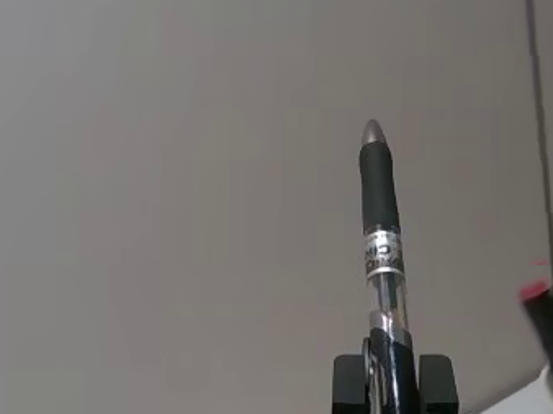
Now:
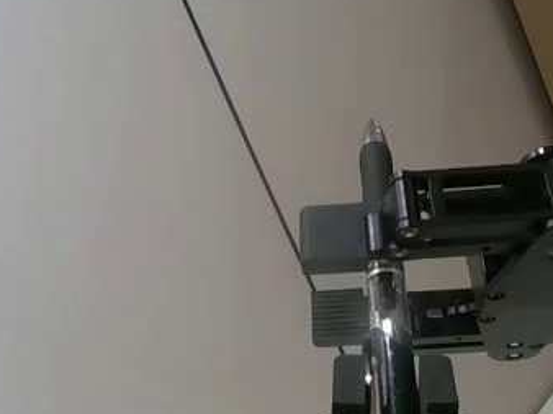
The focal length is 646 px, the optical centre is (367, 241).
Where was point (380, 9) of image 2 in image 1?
out of view
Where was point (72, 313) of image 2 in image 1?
[328, 13]
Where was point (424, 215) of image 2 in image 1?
moved
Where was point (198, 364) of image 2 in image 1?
[418, 105]
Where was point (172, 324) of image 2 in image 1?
[406, 58]
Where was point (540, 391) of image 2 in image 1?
out of view
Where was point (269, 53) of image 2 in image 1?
out of view
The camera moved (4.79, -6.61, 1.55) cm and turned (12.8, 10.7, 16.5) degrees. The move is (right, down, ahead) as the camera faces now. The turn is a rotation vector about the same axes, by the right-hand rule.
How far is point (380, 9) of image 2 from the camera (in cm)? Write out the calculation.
In image 1: out of view, so can't triangulate
Depth by eye ≈ 59.9 cm
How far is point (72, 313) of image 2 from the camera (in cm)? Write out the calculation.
In image 1: (328, 13)
Lens distortion: small
Corrected for the turn = (328, 13) rotated by (-12.8, -10.7, -16.5) degrees = (167, 196)
Shift in y = 196 - 313 = -117 px
Pixels from centre = 196 - 241 = -45 px
Depth = (focal length × move down - pixels from centre × move ahead) / shift = (646 × (-6.61) - (-45) × 1.55) / (-117) = (-4270.06 - (-69.75)) / (-117) = -4200.31 / (-117) = 35.9 cm
